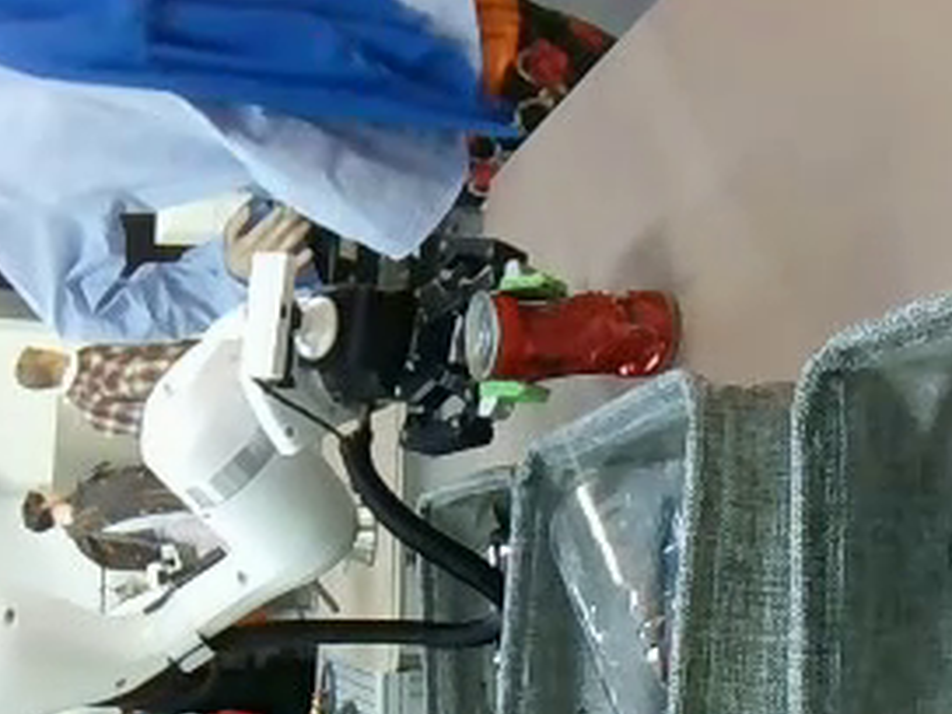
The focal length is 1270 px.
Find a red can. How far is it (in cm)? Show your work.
Pixel: (586, 330)
Edges: (466, 339), (676, 332)
Apparent span = sqrt((676 - 466)^2 + (339 - 332)^2) = 210 px
True span ≈ 12.7 cm
Depth = focal length * true span / apparent span = 1270 * 12.7 / 210 = 76.8 cm
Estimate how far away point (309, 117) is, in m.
1.198
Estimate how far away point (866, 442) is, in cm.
42.1
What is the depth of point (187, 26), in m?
1.139
